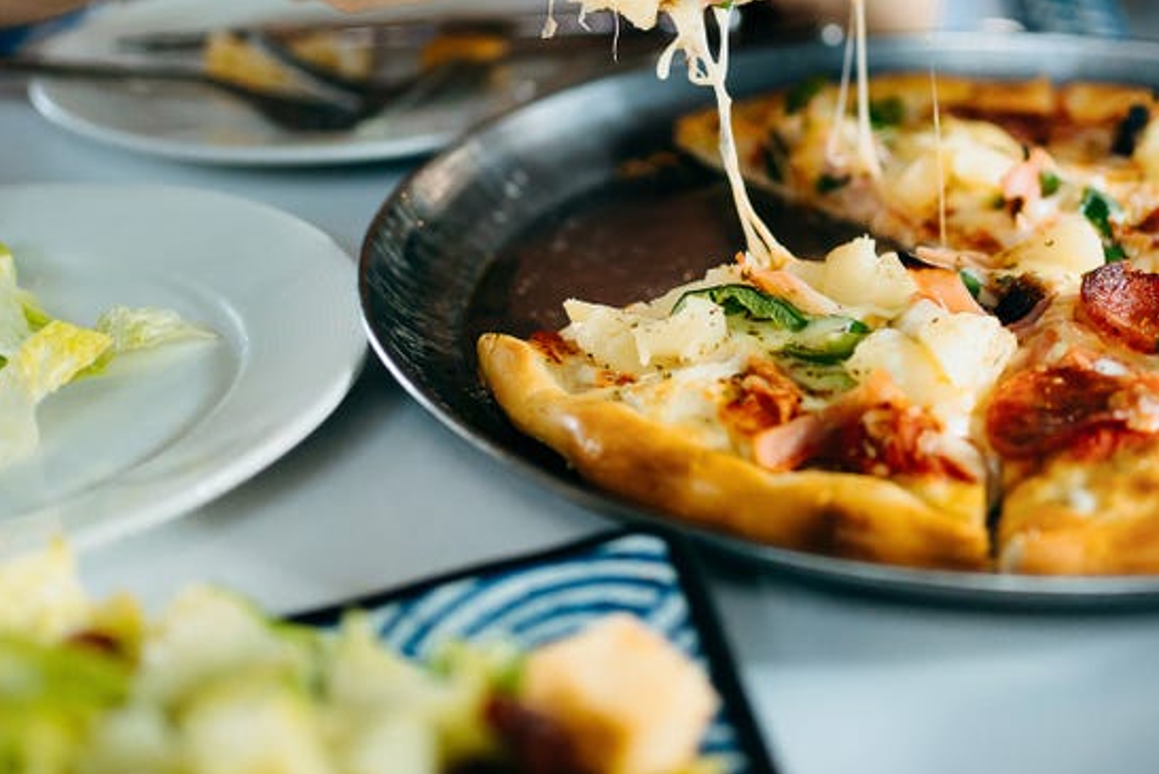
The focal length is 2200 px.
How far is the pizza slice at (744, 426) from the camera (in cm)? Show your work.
Opposite edges: (478, 352), (977, 402)
Physical span ≈ 12.3 cm
Apparent span = √((977 - 478)² + (402 - 352)²) = 501 px
Depth = focal length · physical span / apparent span = 2200 · 12.3 / 501 = 54.0 cm
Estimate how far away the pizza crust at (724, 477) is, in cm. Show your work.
Opposite edges: (481, 377), (983, 566)
Physical span ≈ 12.2 cm
Apparent span = √((983 - 481)² + (566 - 377)²) = 536 px
Depth = focal length · physical span / apparent span = 2200 · 12.2 / 536 = 50.1 cm
